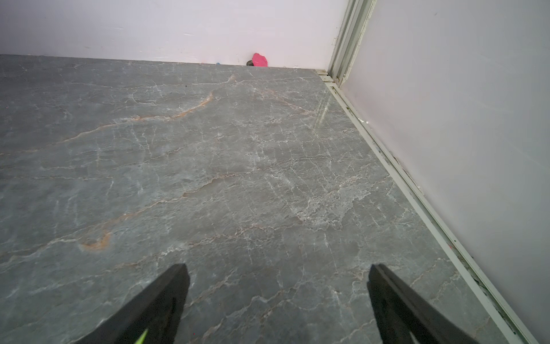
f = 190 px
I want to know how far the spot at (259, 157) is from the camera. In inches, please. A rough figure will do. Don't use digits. Nine inches.
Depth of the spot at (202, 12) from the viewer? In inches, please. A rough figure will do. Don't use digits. Thirteen inches.
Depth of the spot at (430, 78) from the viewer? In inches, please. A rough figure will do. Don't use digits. Eleven inches.
